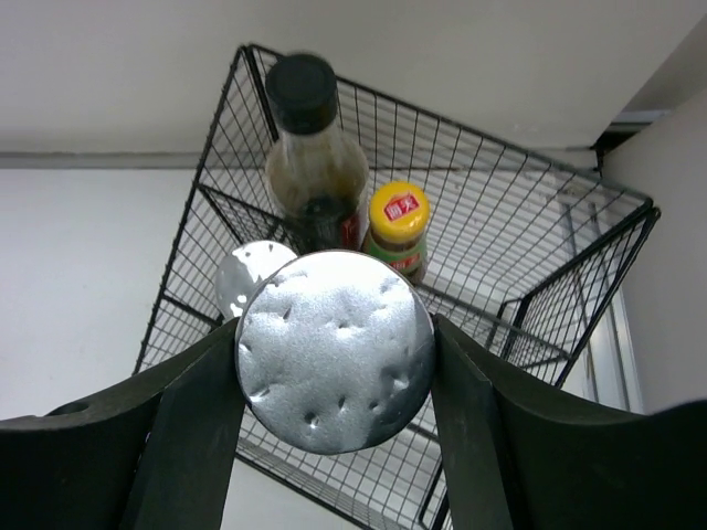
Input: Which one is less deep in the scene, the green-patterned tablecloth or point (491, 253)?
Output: I can't see the green-patterned tablecloth here.
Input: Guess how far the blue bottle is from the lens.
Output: I can't find the blue bottle in this picture.
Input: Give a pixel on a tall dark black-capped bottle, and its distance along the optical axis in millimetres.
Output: (315, 155), 224 mm
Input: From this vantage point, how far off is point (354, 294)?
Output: Maybe 119 mm.
